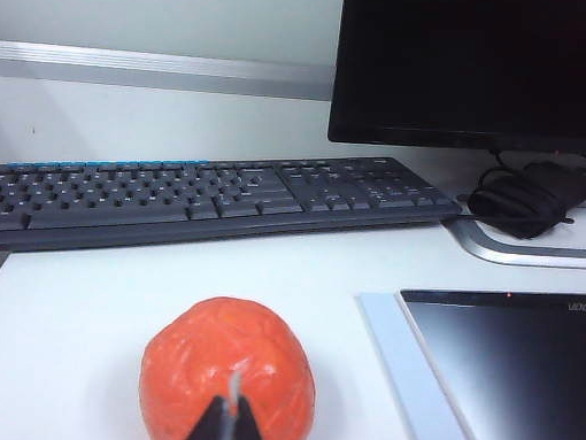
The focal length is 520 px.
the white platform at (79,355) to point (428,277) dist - 24.9 centimetres.
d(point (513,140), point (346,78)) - 15.6 centimetres.
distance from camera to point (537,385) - 30.0 centimetres.
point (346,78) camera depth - 40.4 centimetres.
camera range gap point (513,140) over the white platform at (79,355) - 15.8 centimetres.
